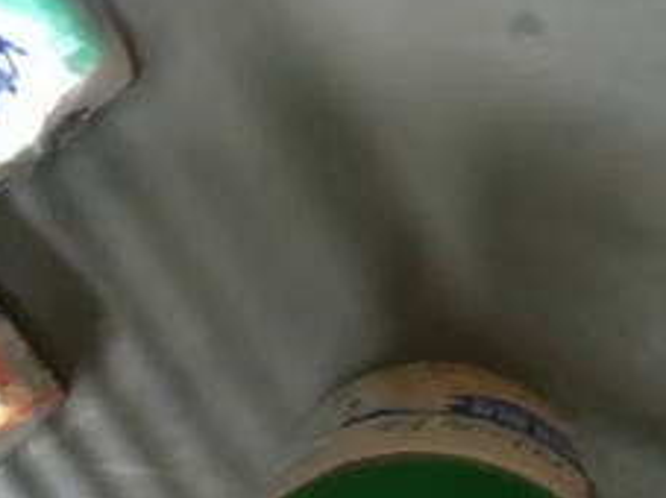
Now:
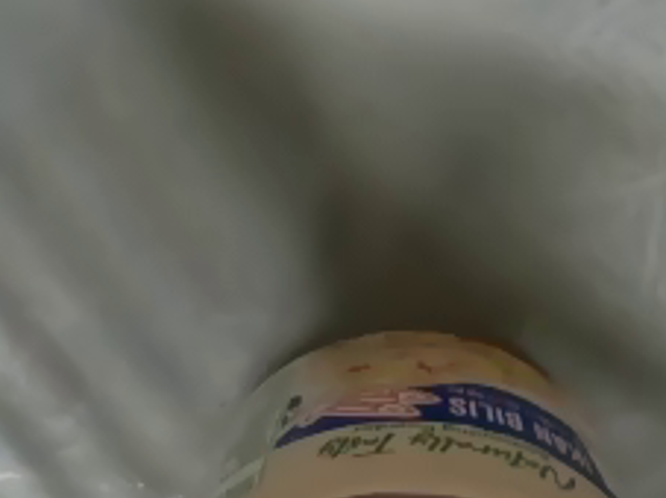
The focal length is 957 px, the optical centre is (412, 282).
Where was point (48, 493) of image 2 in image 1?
[162, 487]
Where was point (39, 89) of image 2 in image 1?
[191, 166]
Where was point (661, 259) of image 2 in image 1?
[664, 323]
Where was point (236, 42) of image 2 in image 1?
[342, 138]
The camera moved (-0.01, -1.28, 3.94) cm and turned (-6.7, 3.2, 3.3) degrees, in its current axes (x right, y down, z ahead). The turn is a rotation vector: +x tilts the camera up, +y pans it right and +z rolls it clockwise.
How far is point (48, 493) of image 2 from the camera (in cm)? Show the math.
Match in image 1: (162, 487)
Lens distortion: small
Corrected for the turn = (162, 487) rotated by (6.7, -3.2, -3.3) degrees = (118, 390)
Disparity in y = 390 - 493 = -103 px
Pixels from centre = 390 - 282 = 108 px
Depth = (focal length × move down - pixels from centre × move ahead) / disparity = (957 × (-1.28) - 108 × 3.94) / (-103) = (-1224.96 - 425.52) / (-103) = -1650.48 / (-103) = 16.0 cm
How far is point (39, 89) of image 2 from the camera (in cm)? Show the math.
Match in image 1: (191, 166)
Lens distortion: small
Corrected for the turn = (191, 166) rotated by (6.7, -3.2, -3.3) degrees = (119, 63)
Disparity in x = 119 - 39 = 80 px
Pixels from centre = 119 - 412 = -293 px
Depth = (focal length × move right - pixels from centre × move ahead) / disparity = (957 × (-0.01) - (-293) × 3.94) / 80 = (-9.57 - (-1154.42)) / 80 = 1144.85 / 80 = 14.3 cm
